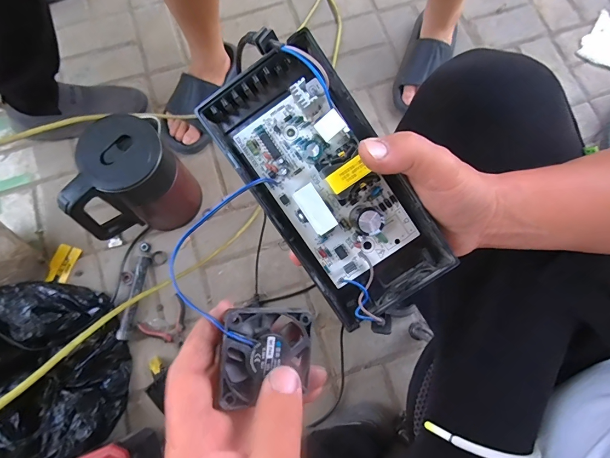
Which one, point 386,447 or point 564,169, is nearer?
point 564,169

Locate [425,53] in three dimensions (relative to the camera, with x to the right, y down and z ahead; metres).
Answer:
(0.266, -0.386, 0.760)

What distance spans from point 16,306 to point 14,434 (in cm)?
22.9

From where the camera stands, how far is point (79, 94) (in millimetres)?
728

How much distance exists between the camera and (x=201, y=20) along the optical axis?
642 millimetres

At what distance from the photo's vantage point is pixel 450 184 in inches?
8.05

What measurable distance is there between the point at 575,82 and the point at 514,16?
8.70 inches

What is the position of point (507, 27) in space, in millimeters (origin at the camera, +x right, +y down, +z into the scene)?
(490, -487, 834)

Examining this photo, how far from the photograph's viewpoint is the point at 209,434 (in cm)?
16.4

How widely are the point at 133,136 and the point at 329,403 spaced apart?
58.3 centimetres

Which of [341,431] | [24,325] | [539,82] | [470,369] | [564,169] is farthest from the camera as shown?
[24,325]

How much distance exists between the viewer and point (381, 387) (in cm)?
66.4

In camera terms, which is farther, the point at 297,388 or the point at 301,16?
the point at 301,16

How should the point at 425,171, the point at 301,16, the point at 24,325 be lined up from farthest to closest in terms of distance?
1. the point at 301,16
2. the point at 24,325
3. the point at 425,171

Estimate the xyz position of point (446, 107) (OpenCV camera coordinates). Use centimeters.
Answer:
(14.3, -12.2, 34.7)

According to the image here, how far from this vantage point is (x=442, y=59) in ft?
2.505

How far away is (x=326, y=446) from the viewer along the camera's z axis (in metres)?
0.493

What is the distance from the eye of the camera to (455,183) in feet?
0.670

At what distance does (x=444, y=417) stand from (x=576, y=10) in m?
1.035

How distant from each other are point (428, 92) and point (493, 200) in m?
0.168

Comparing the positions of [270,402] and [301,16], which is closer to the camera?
[270,402]

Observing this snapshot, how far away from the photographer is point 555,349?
0.984 ft

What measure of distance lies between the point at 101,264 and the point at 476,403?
0.709 meters
